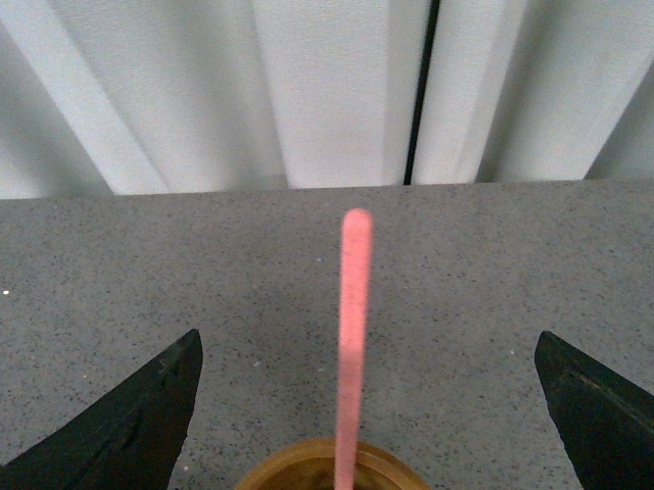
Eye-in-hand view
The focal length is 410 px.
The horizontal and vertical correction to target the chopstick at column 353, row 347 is 0.1 centimetres to the left and 0.9 centimetres down.
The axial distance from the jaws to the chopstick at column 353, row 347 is 0.7 centimetres.
